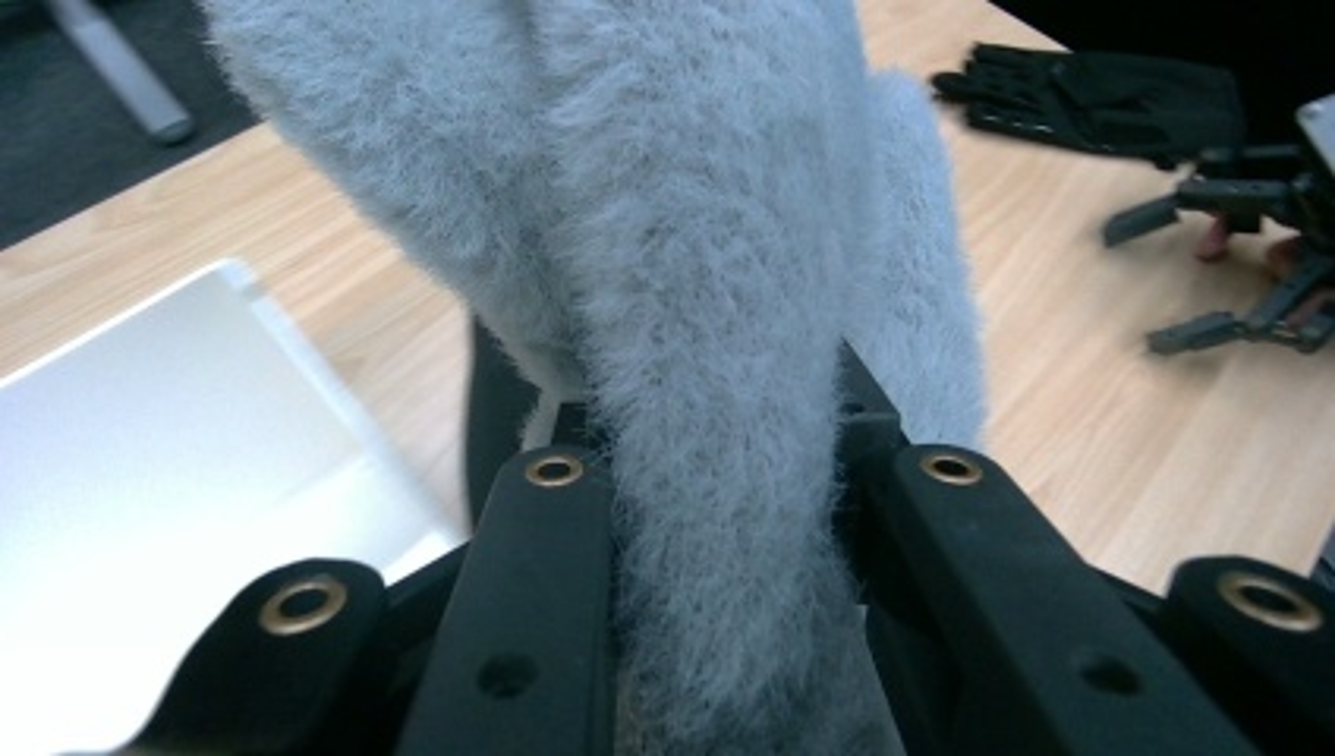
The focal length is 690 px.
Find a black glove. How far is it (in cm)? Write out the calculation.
Position in the image: (1109, 102)
Edges: (933, 79), (1241, 123)
Size in the image = sqrt((1241 - 933)^2 + (123 - 79)^2) = 311 px
True size: about 21.6 cm
Depth = focal length * true size / size in the image = 690 * 21.6 / 311 = 47.9 cm
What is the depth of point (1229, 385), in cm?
39.6
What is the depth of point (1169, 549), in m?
0.34
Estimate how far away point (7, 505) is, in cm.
21.5
